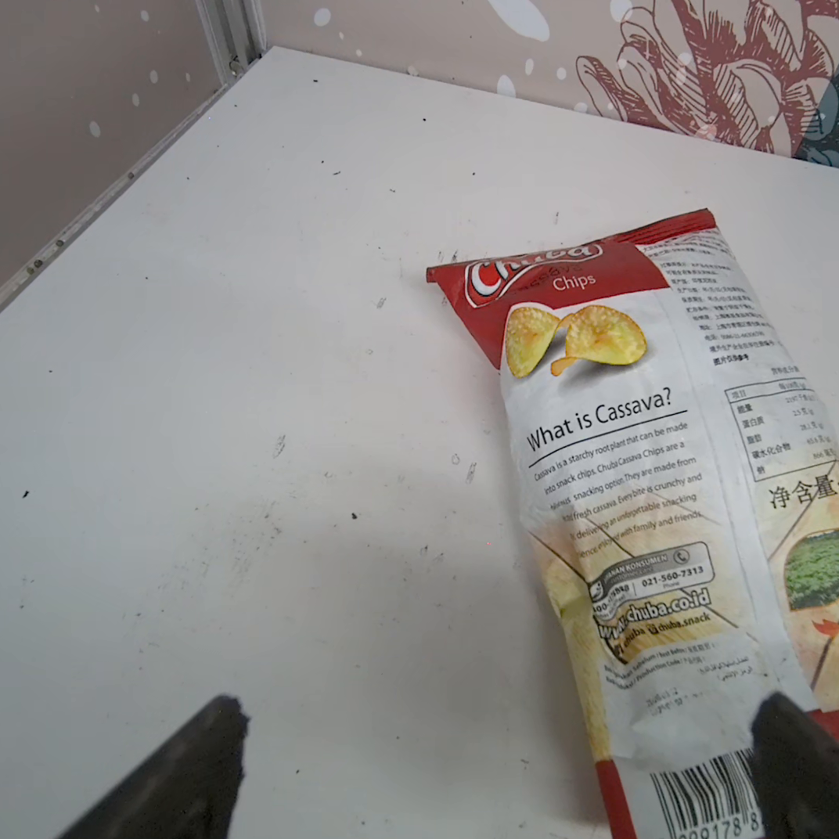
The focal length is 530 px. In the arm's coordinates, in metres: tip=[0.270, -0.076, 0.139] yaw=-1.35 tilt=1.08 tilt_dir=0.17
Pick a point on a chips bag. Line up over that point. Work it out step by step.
Chips bag: pixel (682, 490)
Going straight down, the gripper lands at: (452, 775)
Gap right in the picture ≈ 0.090 m
Gap up in the picture ≈ 0.092 m
Picture right, in the arm's axes = (cos(yaw), sin(yaw)) = (cos(-1.35), sin(-1.35)) = (0.219, -0.976)
Picture up, in the arm's axes = (-sin(yaw), cos(yaw)) = (0.976, 0.219)
Move = gap right × picture right + gap up × picture up = 0.090 × (0.219, -0.976) + 0.092 × (0.976, 0.219) = (0.110, -0.068) m
Goal = tip + move = (0.270, -0.076) + (0.110, -0.068) = (0.380, -0.144) m
Length of the move = √(0.110² + (-0.068)²) = 0.129 m
Already lined up (within 0.02 m)? 0.129 ≥ 0.02, so no
